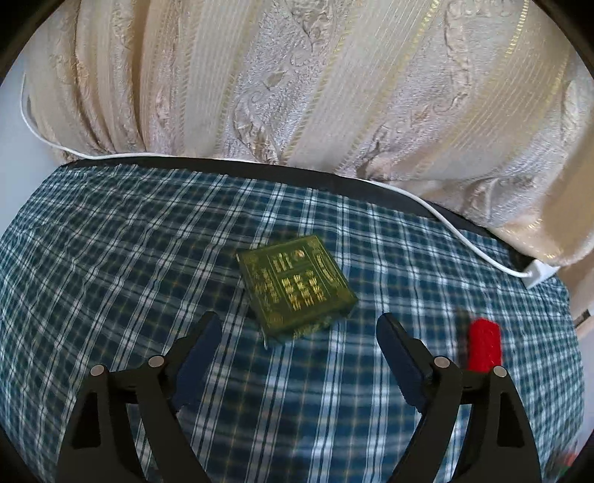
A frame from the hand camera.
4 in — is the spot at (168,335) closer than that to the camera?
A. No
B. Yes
A

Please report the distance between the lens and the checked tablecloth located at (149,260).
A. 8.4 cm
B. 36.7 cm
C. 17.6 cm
C

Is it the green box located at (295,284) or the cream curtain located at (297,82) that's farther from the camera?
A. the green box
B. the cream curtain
B

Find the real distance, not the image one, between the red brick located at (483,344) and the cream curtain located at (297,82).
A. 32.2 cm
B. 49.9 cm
A

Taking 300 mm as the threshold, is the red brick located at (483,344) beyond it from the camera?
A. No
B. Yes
A

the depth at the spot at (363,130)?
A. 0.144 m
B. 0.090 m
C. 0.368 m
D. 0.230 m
D

